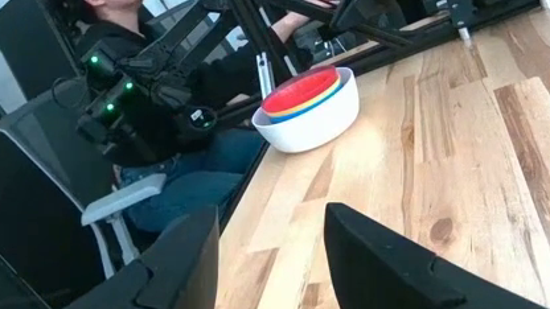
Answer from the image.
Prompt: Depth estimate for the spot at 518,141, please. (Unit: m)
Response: About 0.408 m

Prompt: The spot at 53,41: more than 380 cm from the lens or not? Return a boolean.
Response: False

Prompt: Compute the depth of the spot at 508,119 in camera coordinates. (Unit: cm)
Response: About 44.5 cm

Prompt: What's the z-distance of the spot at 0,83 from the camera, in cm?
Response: About 277.3 cm

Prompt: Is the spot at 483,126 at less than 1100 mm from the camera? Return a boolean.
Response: True

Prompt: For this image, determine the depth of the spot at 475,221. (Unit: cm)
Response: About 35.2 cm

